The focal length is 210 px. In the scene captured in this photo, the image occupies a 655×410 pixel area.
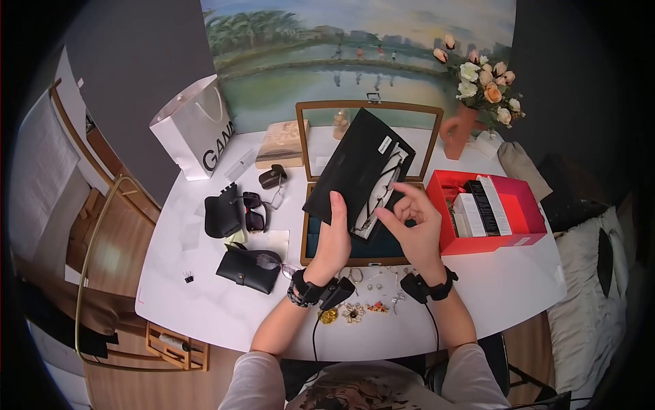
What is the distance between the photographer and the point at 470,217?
44.4cm

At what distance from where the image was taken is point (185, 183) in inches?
27.93

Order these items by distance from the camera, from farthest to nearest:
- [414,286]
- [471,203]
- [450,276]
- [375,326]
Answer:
[471,203]
[375,326]
[414,286]
[450,276]

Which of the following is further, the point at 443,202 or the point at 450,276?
the point at 443,202

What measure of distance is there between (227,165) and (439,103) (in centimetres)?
89.6

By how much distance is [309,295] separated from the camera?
0.306m

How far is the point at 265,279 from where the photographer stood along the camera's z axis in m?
0.479

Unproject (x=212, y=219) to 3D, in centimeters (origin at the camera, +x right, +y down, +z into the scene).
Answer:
(-36.5, 1.3, 57.9)

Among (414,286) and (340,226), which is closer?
(340,226)

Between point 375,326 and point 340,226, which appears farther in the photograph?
point 375,326

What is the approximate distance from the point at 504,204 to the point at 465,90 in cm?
35.6

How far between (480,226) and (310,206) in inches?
17.18

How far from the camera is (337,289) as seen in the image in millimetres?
316

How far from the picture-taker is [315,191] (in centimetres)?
26.9

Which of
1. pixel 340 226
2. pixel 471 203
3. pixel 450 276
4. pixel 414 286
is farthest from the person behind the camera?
pixel 471 203

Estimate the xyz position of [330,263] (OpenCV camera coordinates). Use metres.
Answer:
(0.001, 0.066, 0.284)

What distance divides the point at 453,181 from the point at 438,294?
1.210 feet

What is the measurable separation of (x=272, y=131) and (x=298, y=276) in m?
0.662

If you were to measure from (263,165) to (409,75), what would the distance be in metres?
0.653

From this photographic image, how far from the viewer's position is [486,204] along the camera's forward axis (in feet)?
1.519

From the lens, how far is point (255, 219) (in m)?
0.601

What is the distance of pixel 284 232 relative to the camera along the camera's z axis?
0.571 metres

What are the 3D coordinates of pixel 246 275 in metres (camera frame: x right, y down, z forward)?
(-0.206, 0.149, 0.478)
